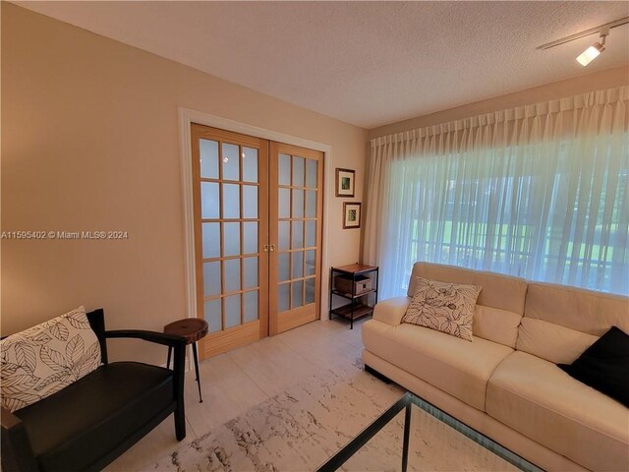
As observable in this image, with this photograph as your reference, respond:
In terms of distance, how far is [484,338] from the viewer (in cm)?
204

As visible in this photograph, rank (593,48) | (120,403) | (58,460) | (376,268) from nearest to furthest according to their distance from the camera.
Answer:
(58,460), (120,403), (593,48), (376,268)

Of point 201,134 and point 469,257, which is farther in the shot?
point 469,257

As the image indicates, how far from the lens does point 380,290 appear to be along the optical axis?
348cm

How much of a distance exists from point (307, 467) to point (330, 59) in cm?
261

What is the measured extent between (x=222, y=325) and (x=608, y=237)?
3309mm

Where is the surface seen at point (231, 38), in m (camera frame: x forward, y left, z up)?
(1.70, 0.54, 1.29)

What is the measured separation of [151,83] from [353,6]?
1.49 meters

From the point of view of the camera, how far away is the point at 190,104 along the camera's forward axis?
209 cm

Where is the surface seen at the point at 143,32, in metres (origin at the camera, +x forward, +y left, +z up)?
(1.67, 1.09, 1.30)

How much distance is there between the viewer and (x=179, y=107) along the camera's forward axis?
2033 mm

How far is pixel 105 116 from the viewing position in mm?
1743

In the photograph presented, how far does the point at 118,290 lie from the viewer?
1.88 meters

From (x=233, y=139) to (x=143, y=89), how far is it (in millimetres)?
731

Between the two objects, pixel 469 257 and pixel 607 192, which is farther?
pixel 469 257

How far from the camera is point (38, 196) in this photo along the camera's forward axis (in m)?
1.56

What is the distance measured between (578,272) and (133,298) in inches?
138

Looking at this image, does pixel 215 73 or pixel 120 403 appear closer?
pixel 120 403

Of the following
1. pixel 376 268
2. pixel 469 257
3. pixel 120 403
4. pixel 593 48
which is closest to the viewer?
pixel 120 403

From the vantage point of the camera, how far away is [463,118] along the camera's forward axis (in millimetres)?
2727

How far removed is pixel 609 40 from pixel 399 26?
4.61 ft

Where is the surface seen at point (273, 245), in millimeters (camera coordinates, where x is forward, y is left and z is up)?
(2814, 440, -101)

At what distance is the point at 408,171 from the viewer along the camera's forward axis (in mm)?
3148
